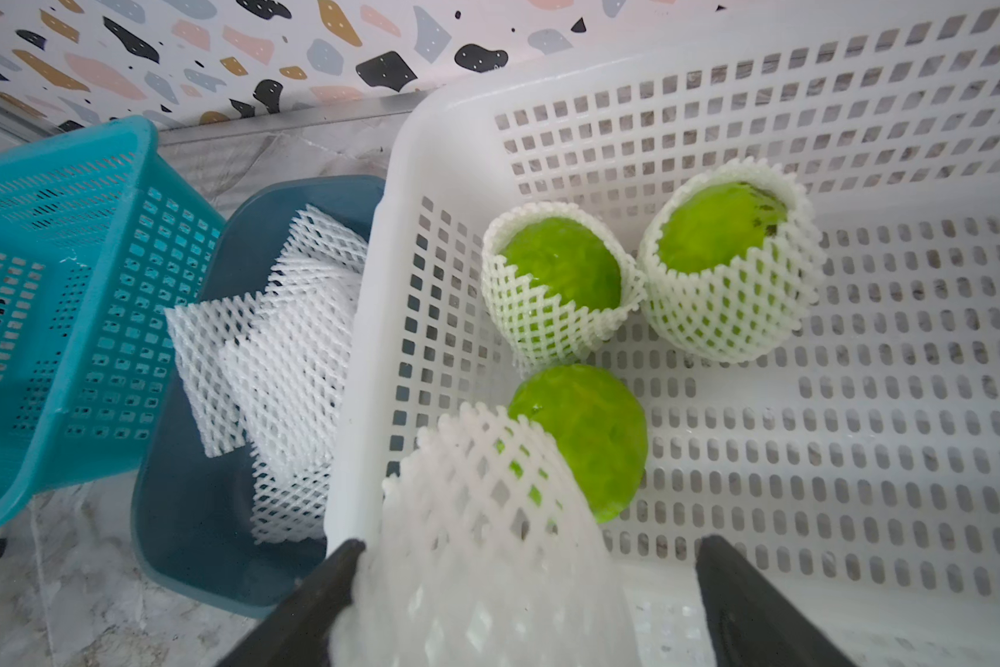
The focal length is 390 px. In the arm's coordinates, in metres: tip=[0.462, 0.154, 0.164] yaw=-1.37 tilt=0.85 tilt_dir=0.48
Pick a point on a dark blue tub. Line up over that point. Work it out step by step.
Dark blue tub: pixel (192, 533)
Going straight down, the gripper lands at: (607, 517)
Gap right in the image ≈ -0.261 m
Gap up in the image ≈ -0.013 m
Image right, in the arm's axes = (cos(yaw), sin(yaw)) = (cos(-1.37), sin(-1.37)) = (0.199, -0.980)
Image up, in the arm's axes = (-sin(yaw), cos(yaw)) = (0.980, 0.199)
Move = gap right * image right + gap up * image up = -0.261 * (0.199, -0.980) + (-0.013) * (0.980, 0.199) = (-0.065, 0.253) m
Goal = tip + move = (0.462, 0.154) + (-0.065, 0.253) = (0.397, 0.407) m
Distance to move = sqrt((-0.065)^2 + 0.253^2) = 0.261 m
Lined up already (within 0.02 m)? 0.261 >= 0.02, so no
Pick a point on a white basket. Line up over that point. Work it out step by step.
White basket: pixel (892, 423)
Going straight down, the gripper lands at: (607, 517)
Gap right in the image ≈ 0.141 m
Gap up in the image ≈ 0.044 m
Image right, in the arm's axes = (cos(yaw), sin(yaw)) = (cos(-1.37), sin(-1.37)) = (0.199, -0.980)
Image up, in the arm's axes = (-sin(yaw), cos(yaw)) = (0.980, 0.199)
Move = gap right * image right + gap up * image up = 0.141 * (0.199, -0.980) + 0.044 * (0.980, 0.199) = (0.071, -0.129) m
Goal = tip + move = (0.462, 0.154) + (0.071, -0.129) = (0.533, 0.025) m
Distance to move = sqrt(0.071^2 + (-0.129)^2) = 0.147 m
Lined up already (within 0.02 m)? 0.147 >= 0.02, so no
